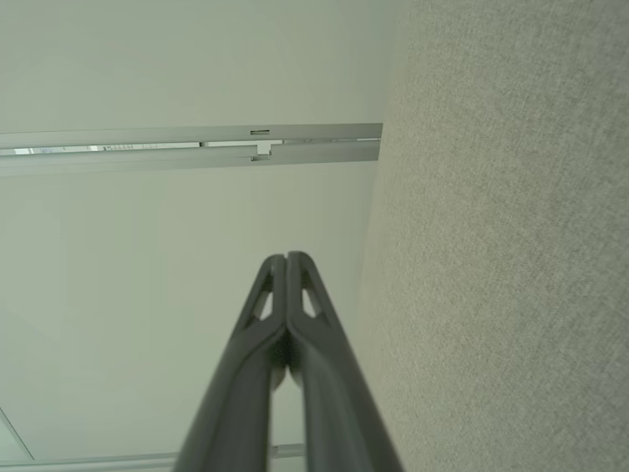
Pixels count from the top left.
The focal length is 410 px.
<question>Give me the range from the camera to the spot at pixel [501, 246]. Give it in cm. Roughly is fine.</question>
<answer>about 22 cm</answer>
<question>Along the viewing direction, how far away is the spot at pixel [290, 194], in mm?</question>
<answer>about 798 mm</answer>
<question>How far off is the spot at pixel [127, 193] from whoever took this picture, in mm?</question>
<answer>about 732 mm</answer>
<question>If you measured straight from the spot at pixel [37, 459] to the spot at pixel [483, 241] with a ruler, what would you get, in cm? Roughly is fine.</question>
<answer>about 137 cm</answer>
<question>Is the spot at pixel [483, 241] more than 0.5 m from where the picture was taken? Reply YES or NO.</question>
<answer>NO</answer>
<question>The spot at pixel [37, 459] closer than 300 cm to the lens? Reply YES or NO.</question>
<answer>YES</answer>
